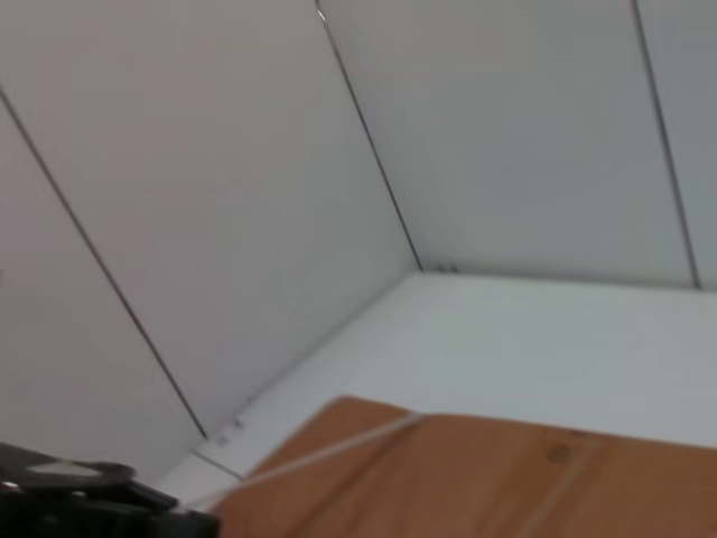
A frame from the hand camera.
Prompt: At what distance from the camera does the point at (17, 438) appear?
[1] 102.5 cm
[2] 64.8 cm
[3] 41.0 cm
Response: 2

